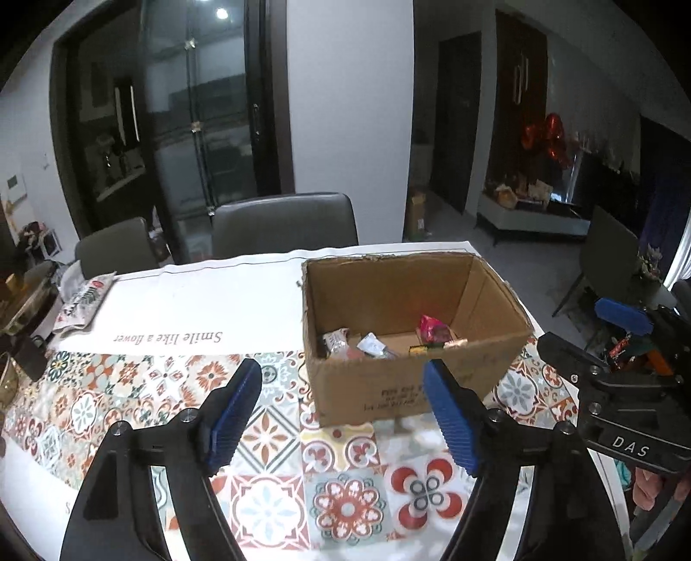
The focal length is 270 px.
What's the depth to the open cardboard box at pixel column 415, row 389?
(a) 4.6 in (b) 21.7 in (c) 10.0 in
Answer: (c)
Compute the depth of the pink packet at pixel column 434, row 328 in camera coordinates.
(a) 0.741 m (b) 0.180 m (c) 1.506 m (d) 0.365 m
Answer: (d)
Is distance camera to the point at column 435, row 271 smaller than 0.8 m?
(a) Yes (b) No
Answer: (a)
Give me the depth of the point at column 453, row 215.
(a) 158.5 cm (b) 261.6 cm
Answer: (b)
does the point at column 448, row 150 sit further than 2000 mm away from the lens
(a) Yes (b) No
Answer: (a)
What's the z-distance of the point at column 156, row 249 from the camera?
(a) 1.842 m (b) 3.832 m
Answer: (a)
